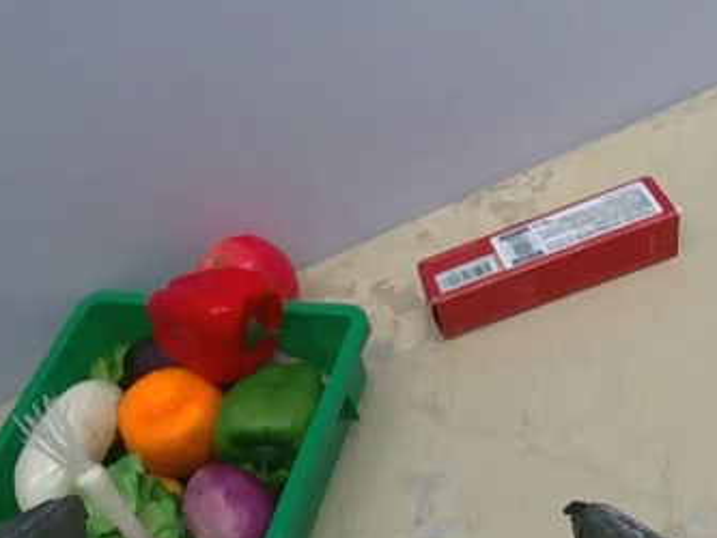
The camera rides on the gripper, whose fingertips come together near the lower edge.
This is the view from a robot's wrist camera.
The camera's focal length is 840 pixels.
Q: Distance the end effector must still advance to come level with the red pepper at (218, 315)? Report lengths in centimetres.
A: 31.5
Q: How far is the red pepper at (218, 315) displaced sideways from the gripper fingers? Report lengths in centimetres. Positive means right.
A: -9.0
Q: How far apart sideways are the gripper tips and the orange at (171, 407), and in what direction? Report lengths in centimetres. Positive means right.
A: -12.7
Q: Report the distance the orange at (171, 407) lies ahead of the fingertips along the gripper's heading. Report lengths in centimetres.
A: 28.6
